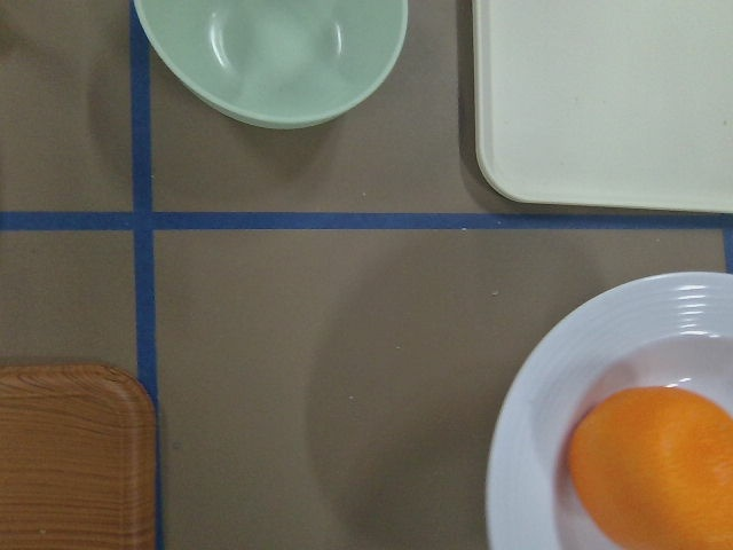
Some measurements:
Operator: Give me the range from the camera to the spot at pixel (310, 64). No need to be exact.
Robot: Somewhere near 30 centimeters.
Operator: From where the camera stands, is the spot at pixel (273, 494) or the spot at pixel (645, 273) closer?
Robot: Closer: the spot at pixel (273, 494)
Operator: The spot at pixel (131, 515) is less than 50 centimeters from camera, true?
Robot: yes
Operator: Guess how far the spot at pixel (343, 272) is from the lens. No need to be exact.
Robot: Roughly 32 centimeters.
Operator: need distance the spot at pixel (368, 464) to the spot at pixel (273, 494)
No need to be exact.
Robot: Roughly 6 centimeters.
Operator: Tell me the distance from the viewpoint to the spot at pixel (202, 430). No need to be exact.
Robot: Depth: 29 centimeters.
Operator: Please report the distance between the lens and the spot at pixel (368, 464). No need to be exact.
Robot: Roughly 31 centimeters from the viewpoint.
